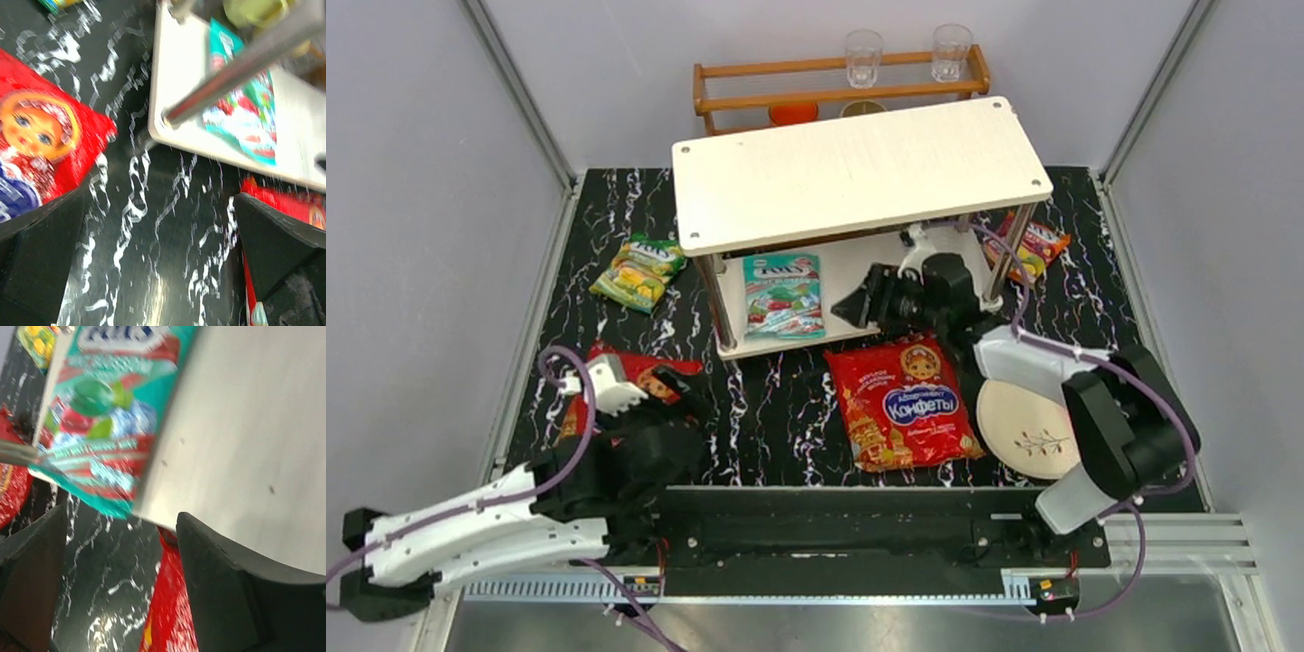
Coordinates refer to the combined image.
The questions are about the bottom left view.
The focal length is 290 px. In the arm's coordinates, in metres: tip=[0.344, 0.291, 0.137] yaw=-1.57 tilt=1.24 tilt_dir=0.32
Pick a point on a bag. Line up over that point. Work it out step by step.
Bag: at (104, 412)
Going straight down, the gripper lands at: (179, 524)
Offset right in the picture ≈ -0.041 m
Offset up in the picture ≈ 0.086 m
Picture right, in the arm's axes = (cos(yaw), sin(yaw)) = (cos(-1.57), sin(-1.57)) = (0.001, -1.000)
Picture up, in the arm's axes = (-sin(yaw), cos(yaw)) = (1.000, 0.001)
Move = offset right × picture right + offset up × picture up = -0.041 × (0.001, -1.000) + 0.086 × (1.000, 0.001) = (0.086, 0.041) m
Goal = tip + move = (0.344, 0.291) + (0.086, 0.041) = (0.430, 0.332) m
Length of the move = √(0.086² + 0.041²) = 0.095 m
Lined up before moving (within 0.02 m)? 0.095 ≥ 0.02, so no
